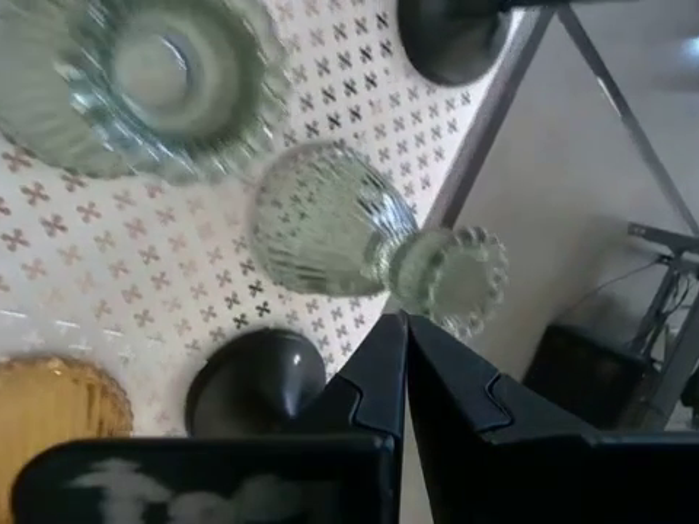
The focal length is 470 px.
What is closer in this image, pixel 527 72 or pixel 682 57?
pixel 527 72

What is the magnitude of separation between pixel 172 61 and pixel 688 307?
298.1 cm

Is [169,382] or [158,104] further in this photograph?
[169,382]

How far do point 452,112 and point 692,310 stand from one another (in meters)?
2.54

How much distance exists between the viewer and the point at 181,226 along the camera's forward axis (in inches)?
7.16

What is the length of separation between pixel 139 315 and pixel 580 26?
215.3 cm

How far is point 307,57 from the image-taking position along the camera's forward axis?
0.19m

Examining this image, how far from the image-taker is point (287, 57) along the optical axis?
0.19 m

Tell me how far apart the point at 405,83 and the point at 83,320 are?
0.17 meters

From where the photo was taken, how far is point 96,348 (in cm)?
17.8

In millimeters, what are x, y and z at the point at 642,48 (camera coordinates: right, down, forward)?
(1368, -995, 2135)

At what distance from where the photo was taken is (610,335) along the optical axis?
2.83 m

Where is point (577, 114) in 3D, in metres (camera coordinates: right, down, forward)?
(0.982, -0.637, 1.996)

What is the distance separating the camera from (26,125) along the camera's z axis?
0.481 ft

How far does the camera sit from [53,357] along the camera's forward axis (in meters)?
0.17

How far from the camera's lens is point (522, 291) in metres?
2.13

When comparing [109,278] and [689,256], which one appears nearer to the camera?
[109,278]
